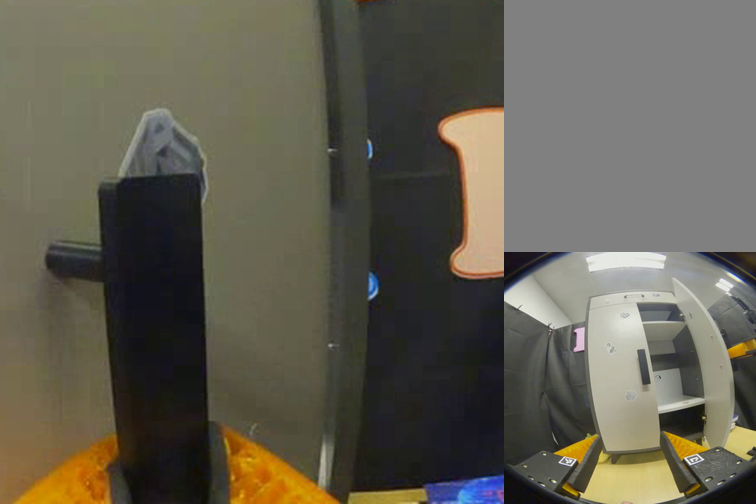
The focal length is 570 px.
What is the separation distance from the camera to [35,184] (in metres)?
0.11

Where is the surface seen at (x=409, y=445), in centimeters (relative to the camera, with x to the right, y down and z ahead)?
(12.0, 16.4, 38.0)

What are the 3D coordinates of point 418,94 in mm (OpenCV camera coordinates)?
(109, -111, 331)

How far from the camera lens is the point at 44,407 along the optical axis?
4.75 inches

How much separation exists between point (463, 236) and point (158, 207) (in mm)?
285

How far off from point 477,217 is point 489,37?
134mm

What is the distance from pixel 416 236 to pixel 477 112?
100mm

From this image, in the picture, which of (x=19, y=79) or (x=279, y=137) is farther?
(x=279, y=137)

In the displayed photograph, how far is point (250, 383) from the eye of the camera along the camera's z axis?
0.15 metres

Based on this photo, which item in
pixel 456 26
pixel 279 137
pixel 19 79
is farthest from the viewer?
pixel 456 26

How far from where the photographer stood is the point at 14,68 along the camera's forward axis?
106 millimetres

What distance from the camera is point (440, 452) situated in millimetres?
378

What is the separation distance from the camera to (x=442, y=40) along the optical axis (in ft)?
1.06

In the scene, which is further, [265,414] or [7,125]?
[265,414]

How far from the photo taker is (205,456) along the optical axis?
0.12 m

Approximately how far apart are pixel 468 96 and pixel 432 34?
0.05 metres

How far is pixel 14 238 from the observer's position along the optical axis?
112 millimetres

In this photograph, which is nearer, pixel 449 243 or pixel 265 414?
pixel 265 414

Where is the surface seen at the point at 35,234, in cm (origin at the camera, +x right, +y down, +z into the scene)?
(-4.7, -0.4, 11.5)

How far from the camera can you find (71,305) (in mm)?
123

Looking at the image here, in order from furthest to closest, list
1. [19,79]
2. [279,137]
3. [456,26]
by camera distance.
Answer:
1. [456,26]
2. [279,137]
3. [19,79]

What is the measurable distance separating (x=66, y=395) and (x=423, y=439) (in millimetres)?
328

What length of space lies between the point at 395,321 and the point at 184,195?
27.9 cm
